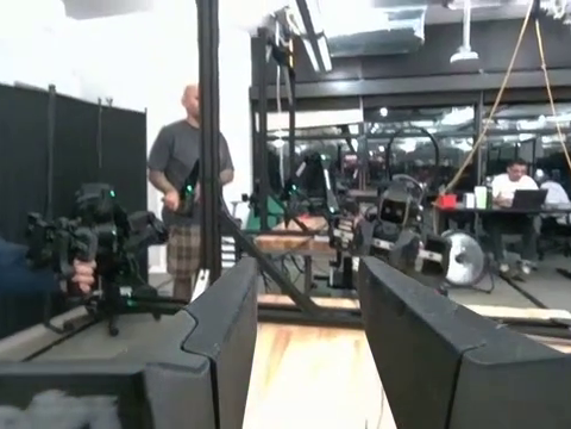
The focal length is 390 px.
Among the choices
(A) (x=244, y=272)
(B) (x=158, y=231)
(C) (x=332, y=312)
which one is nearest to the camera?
(A) (x=244, y=272)

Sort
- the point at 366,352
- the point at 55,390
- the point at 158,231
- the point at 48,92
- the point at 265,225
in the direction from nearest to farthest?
the point at 55,390 < the point at 366,352 < the point at 158,231 < the point at 265,225 < the point at 48,92

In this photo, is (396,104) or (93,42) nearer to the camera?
(93,42)

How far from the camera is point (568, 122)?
447.3 cm

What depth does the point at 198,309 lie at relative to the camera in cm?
7.5

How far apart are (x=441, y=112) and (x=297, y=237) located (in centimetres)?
362.9

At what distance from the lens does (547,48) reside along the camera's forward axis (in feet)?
14.507

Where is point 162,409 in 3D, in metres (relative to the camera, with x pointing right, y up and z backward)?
(-0.013, -0.020, -0.039)

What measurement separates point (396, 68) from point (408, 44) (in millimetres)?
322

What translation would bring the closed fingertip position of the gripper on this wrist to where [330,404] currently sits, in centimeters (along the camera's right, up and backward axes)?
(5.2, -23.7, -41.2)

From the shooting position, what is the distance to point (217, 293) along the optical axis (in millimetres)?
81

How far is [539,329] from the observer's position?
734mm

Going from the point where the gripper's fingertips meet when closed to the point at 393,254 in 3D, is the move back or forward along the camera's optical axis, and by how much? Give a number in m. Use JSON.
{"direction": "forward", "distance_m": 0.490}

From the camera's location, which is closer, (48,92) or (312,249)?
(312,249)

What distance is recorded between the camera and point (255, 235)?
2.036 m

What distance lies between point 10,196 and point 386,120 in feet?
13.222

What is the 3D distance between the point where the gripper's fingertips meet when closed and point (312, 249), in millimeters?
1736

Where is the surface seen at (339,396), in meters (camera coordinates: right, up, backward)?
(0.076, -0.253, -0.541)

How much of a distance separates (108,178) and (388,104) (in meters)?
3.375

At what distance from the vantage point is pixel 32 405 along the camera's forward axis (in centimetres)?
3.5

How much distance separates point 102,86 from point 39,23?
2.352 ft

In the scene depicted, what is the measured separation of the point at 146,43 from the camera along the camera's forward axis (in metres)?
3.916

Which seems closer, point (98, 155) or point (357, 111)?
point (98, 155)

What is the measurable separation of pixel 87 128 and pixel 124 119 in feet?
1.517

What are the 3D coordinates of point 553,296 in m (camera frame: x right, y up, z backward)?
(2.482, -0.754, -3.598)

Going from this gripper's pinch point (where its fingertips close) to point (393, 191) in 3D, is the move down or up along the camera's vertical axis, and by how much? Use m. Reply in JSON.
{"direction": "up", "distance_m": 0.057}

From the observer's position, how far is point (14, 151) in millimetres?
2564
